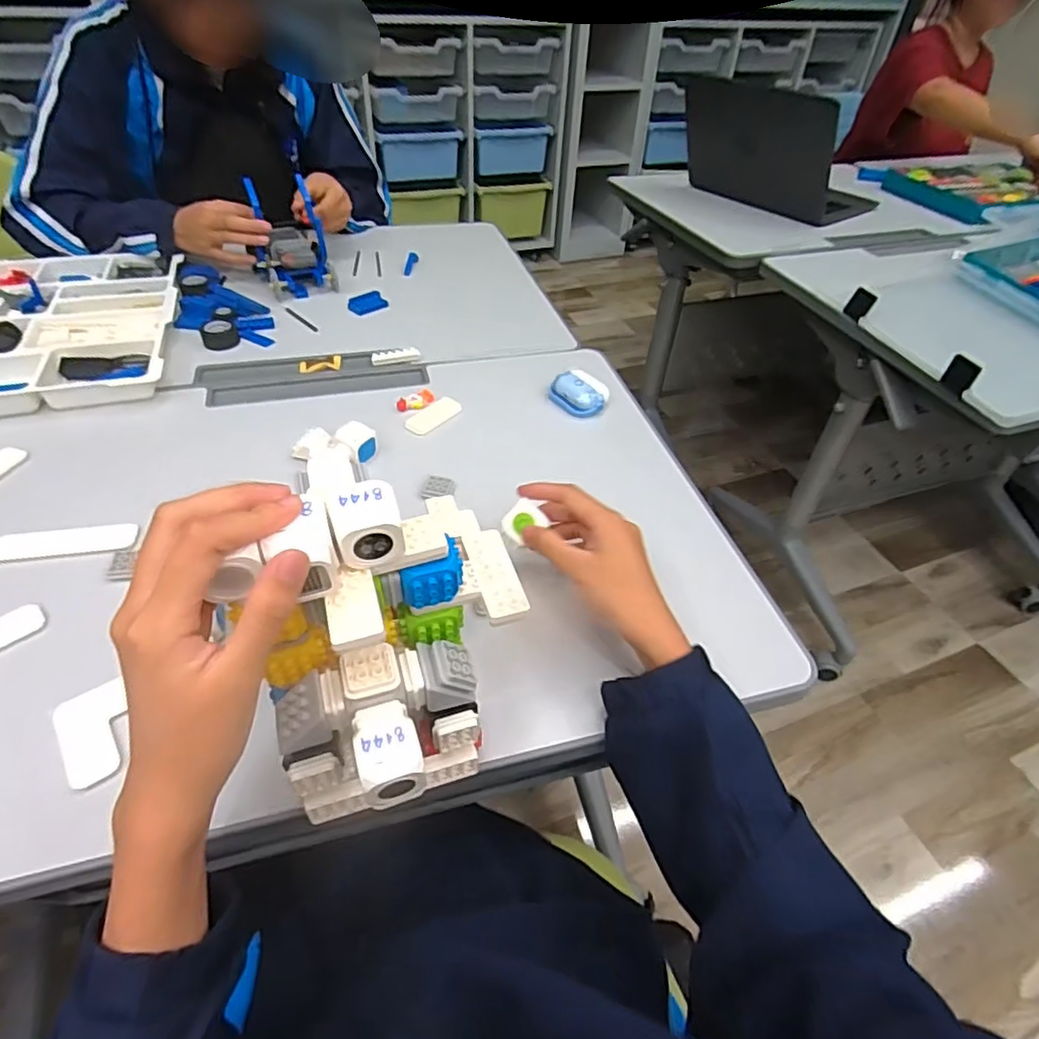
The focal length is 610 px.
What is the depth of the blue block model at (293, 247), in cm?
86.3
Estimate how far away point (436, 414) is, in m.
0.66
